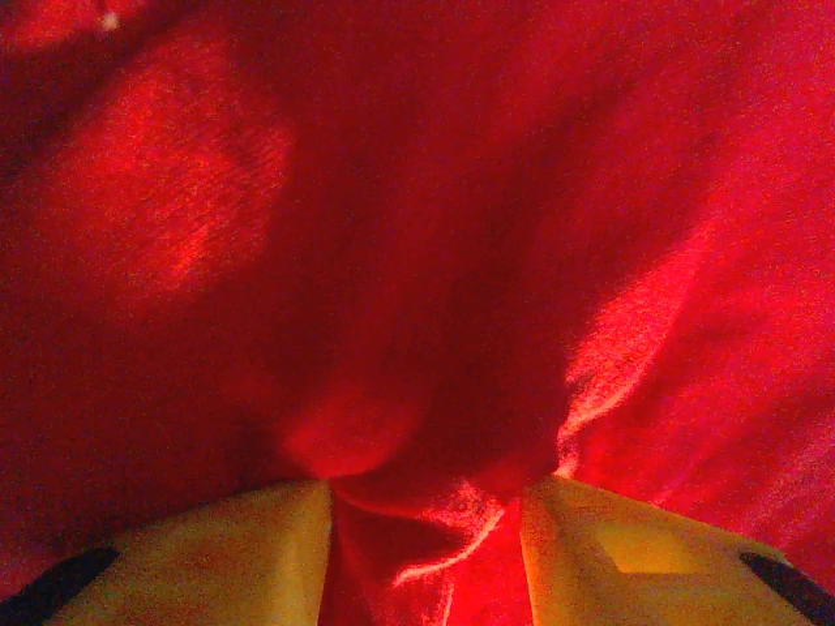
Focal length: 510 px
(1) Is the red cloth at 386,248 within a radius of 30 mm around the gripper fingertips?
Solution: no
